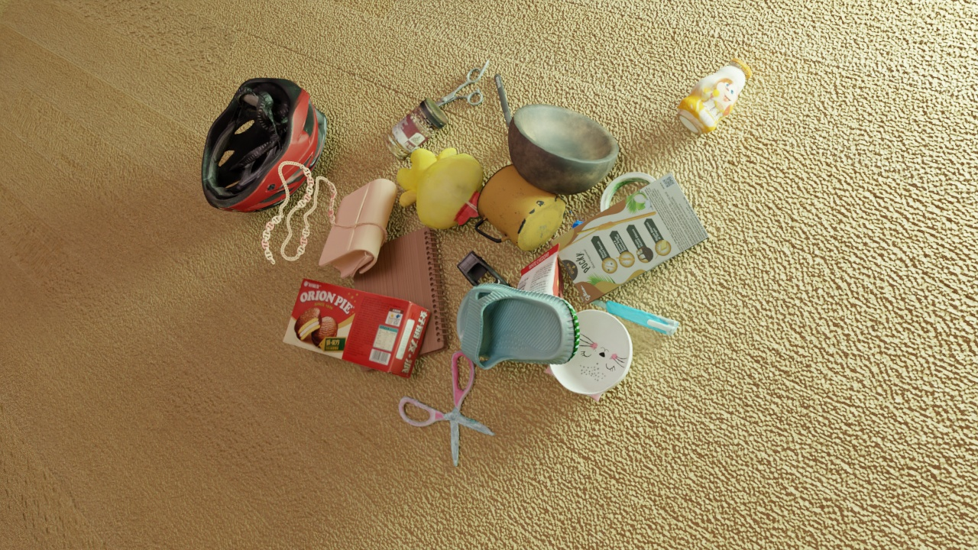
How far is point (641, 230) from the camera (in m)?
0.95
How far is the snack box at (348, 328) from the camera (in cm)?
112.3
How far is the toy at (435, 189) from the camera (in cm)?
114.2
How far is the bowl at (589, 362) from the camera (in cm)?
95.3
